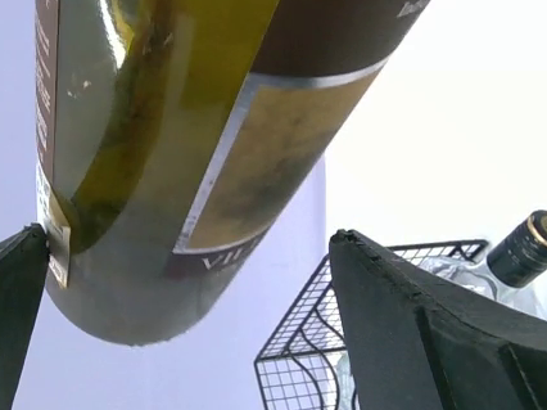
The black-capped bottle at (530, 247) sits 24.6 centimetres from the gripper's fingertips.
